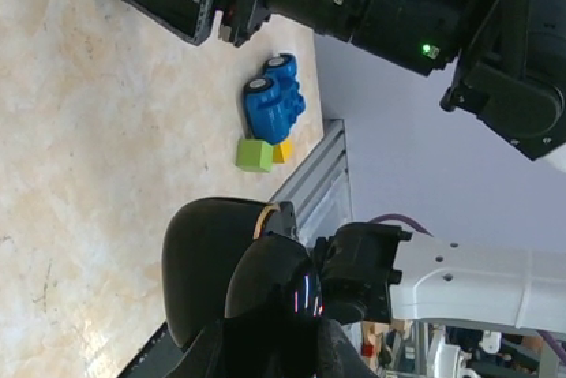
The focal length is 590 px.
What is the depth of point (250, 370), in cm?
13.2
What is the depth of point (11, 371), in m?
0.329
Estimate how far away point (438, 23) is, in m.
0.311
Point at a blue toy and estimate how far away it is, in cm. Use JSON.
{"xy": [274, 101], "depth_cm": 54.3}
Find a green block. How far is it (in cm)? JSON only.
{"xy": [254, 150], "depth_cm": 54.6}
